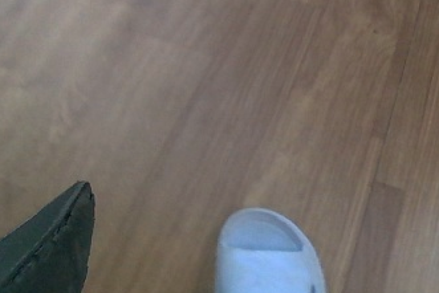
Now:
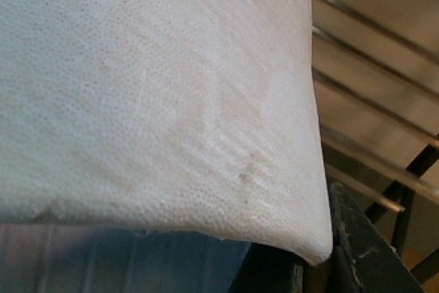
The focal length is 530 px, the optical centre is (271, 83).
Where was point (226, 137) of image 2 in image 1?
moved
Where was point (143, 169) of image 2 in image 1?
moved
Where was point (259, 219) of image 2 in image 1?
moved
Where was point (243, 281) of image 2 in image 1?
on the gripper
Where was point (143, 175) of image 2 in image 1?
moved
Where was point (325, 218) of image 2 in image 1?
on the gripper
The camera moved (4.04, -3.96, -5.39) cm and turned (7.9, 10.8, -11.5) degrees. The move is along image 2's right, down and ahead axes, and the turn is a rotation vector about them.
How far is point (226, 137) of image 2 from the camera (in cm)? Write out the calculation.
Same point in image 1: it moved, so can't triangulate
Depth by eye: about 6.9 cm
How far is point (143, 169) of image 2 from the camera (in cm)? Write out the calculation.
Same point in image 1: it moved, so can't triangulate
Depth by eye: about 6.0 cm
